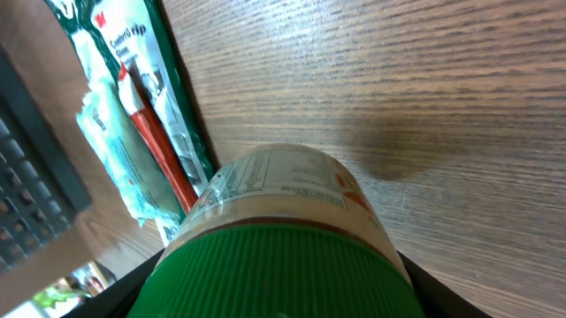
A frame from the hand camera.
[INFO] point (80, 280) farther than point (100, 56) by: 1.660m
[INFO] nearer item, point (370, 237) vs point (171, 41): point (370, 237)
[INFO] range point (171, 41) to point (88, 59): 0.111m
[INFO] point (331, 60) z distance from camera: 0.123m
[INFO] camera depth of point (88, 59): 0.240m
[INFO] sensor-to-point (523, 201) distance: 0.103m
